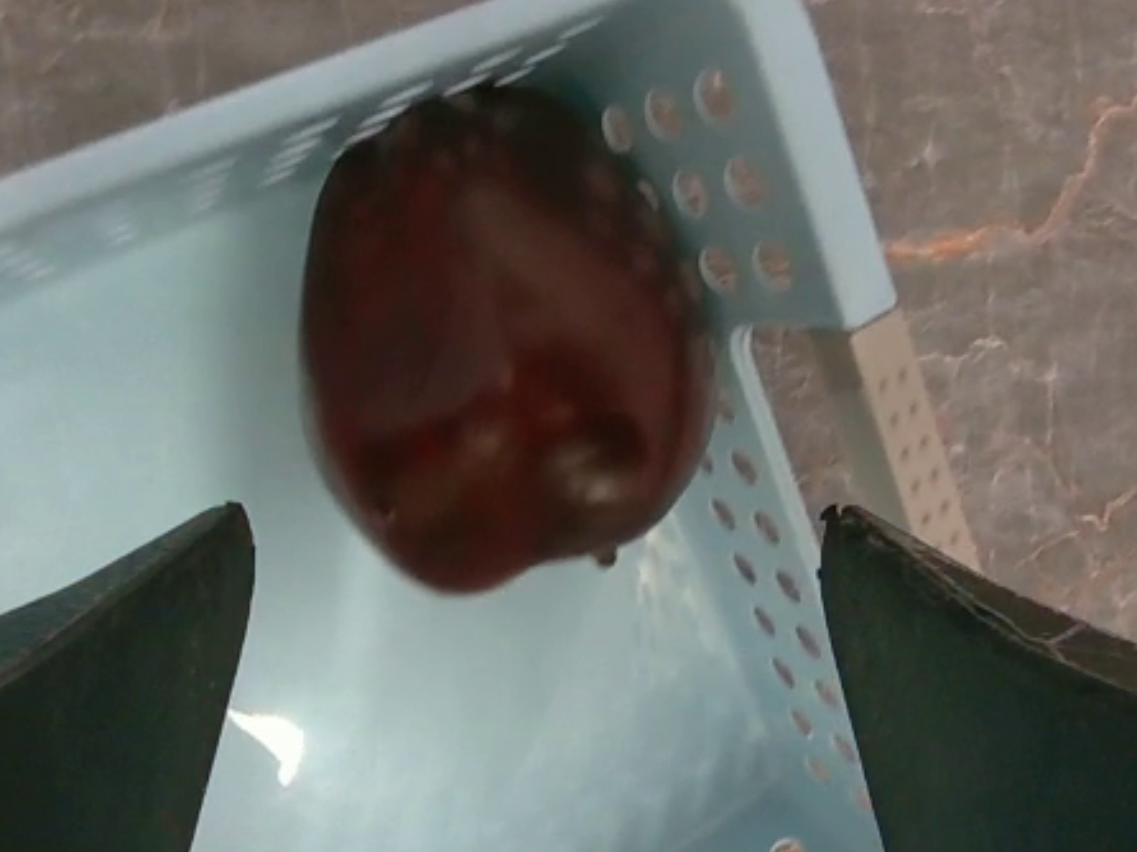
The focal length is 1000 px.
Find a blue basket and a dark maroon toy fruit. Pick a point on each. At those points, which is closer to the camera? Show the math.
Blue basket: at (36, 429), depth ≈ 18.9 cm
Dark maroon toy fruit: at (495, 363), depth ≈ 15.2 cm
Depths: 15.2 < 18.9
Closer: dark maroon toy fruit
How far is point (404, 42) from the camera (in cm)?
12.7
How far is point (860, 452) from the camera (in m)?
0.174
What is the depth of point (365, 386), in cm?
15.6
